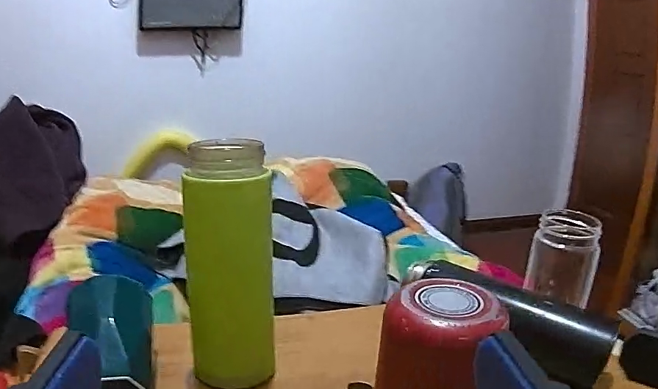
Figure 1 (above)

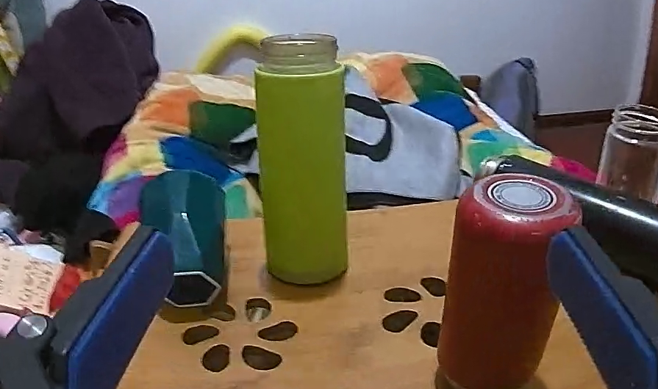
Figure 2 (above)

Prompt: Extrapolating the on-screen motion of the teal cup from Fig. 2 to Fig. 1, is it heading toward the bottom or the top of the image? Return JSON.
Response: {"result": "the bottom"}

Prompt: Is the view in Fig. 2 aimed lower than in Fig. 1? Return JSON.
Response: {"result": "yes"}

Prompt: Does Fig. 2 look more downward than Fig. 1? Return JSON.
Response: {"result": "yes"}

